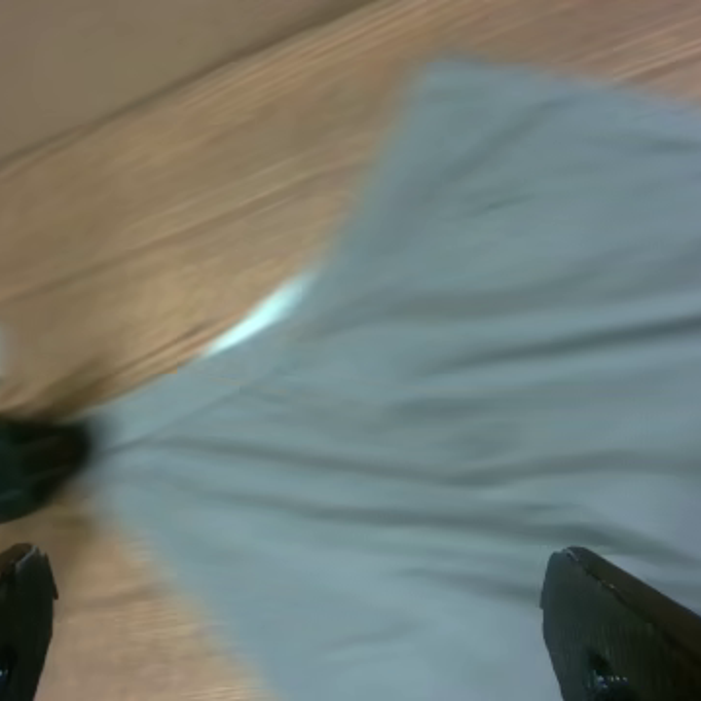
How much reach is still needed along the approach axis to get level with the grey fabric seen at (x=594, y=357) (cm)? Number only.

30.3

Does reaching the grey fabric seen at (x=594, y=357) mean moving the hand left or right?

right

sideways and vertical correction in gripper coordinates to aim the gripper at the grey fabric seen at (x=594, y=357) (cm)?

19.4 to the right, 10.6 down

